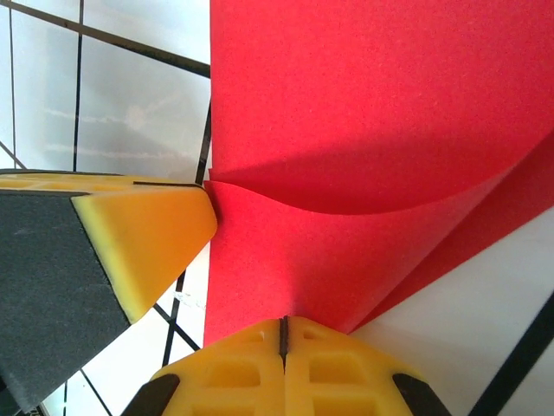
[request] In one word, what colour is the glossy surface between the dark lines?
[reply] White
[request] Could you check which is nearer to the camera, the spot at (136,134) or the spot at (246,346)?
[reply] The closer one is the spot at (246,346).
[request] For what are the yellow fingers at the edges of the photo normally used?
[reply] Gripping objects
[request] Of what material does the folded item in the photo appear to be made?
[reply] Paper or felt
